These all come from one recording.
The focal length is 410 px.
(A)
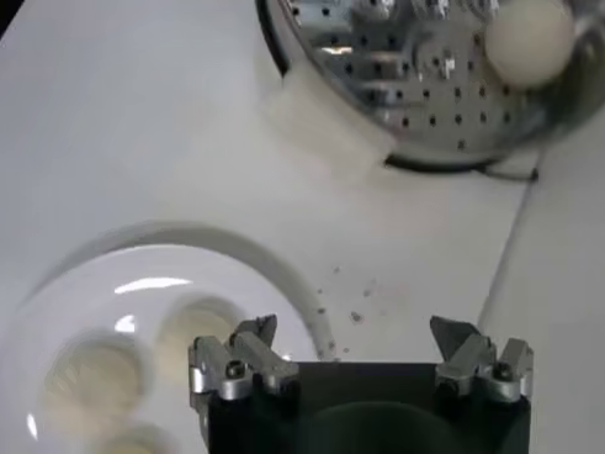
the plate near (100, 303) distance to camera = 40.9 cm.
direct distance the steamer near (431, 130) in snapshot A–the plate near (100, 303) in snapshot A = 34.8 cm.
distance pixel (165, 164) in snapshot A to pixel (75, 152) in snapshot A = 8.5 cm.
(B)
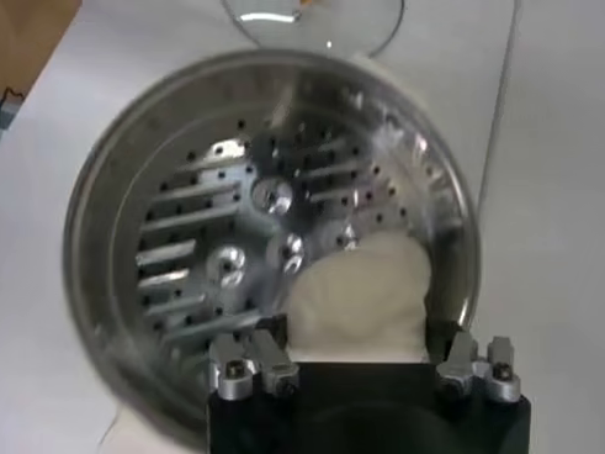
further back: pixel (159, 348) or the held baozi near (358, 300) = Pixel (159, 348).
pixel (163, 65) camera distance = 55.6 cm.
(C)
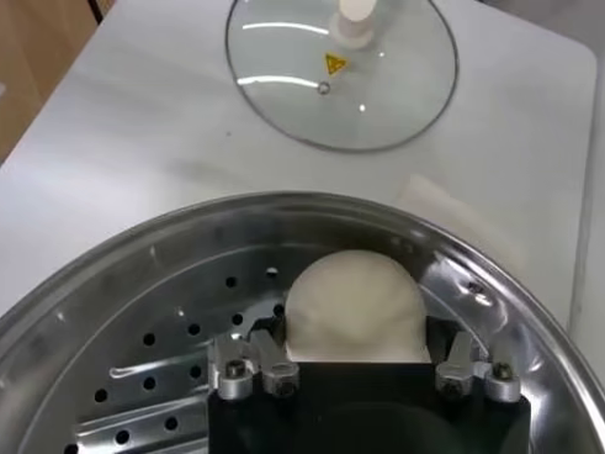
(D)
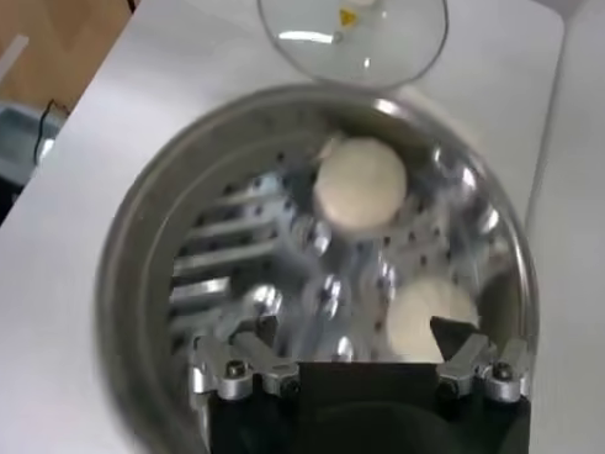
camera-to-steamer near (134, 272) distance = 30.1 cm.
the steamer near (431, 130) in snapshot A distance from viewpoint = 33.6 cm.
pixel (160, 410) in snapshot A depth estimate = 41.7 cm.
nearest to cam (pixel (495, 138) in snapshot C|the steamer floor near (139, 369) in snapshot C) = The steamer floor near (139, 369) in snapshot C.
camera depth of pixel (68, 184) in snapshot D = 49.6 cm.
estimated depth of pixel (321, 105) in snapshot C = 46.9 cm.
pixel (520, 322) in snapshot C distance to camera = 18.9 cm.
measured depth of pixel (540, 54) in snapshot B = 64.9 cm.
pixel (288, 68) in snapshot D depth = 56.5 cm.
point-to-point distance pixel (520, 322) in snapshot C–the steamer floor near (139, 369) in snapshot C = 20.1 cm.
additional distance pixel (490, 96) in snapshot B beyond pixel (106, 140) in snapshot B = 33.4 cm.
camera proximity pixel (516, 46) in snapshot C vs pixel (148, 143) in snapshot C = Pixel (148, 143) in snapshot C.
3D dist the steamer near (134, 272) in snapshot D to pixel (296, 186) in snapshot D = 14.4 cm.
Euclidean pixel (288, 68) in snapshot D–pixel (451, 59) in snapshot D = 24.5 cm.
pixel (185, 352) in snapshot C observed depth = 23.3 cm.
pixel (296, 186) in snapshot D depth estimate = 35.7 cm.
